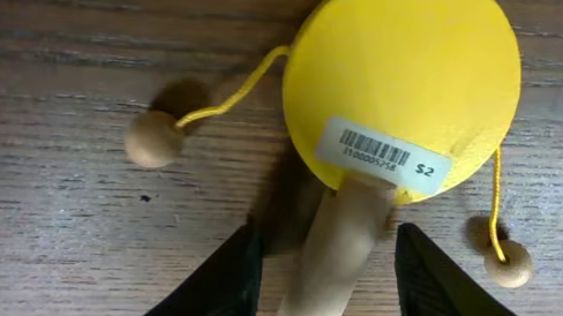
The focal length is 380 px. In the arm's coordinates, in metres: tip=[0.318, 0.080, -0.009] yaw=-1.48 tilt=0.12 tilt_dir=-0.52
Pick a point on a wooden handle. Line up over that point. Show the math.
Wooden handle: at (354, 210)
Going straight down, the gripper lands at: (327, 244)
Gap right in the picture ≈ 0.006 m
Gap up in the picture ≈ 0.018 m
Picture right, in the arm's axes = (cos(yaw), sin(yaw)) = (cos(-1.48), sin(-1.48)) = (0.091, -0.996)
Picture up, in the arm's axes = (-sin(yaw), cos(yaw)) = (0.996, 0.091)
Move = gap right × picture right + gap up × picture up = 0.006 × (0.091, -0.996) + 0.018 × (0.996, 0.091) = (0.018, -0.004) m
Goal = tip + move = (0.318, 0.080) + (0.018, -0.004) = (0.336, 0.076) m
Length of the move = √(0.018² + (-0.004)²) = 0.018 m
Already lined up (within 0.02 m)? 0.018 < 0.02, so yes
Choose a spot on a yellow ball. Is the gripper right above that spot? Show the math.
Yellow ball: at (154, 137)
Going straight down, the gripper lands at: (327, 244)
Gap right in the picture ≈ -0.038 m
Gap up in the picture ≈ 0.031 m
Picture right, in the arm's axes = (cos(yaw), sin(yaw)) = (cos(-1.48), sin(-1.48)) = (0.091, -0.996)
Picture up, in the arm's axes = (-sin(yaw), cos(yaw)) = (0.996, 0.091)
Move = gap right × picture right + gap up × picture up = -0.038 × (0.091, -0.996) + 0.031 × (0.996, 0.091) = (0.027, 0.041) m
Goal = tip + move = (0.318, 0.080) + (0.027, 0.041) = (0.345, 0.121) m
Length of the move = √(0.027² + 0.041²) = 0.049 m
Lined up (within 0.02 m)? 0.049 ≥ 0.02, so no
